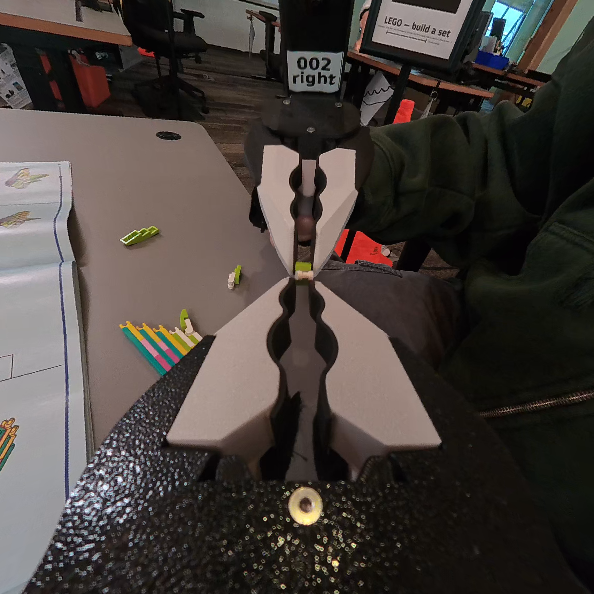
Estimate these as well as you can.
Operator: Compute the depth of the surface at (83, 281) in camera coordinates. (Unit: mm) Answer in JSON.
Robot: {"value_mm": 213}
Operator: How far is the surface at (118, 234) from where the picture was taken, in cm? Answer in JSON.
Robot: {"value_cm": 25.8}
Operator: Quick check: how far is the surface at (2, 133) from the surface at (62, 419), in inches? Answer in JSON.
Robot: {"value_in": 16.1}
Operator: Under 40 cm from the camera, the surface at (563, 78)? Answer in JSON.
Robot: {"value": true}
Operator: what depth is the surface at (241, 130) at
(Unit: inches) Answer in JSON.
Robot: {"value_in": 104.7}
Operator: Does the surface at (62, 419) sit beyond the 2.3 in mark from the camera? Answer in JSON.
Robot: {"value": true}
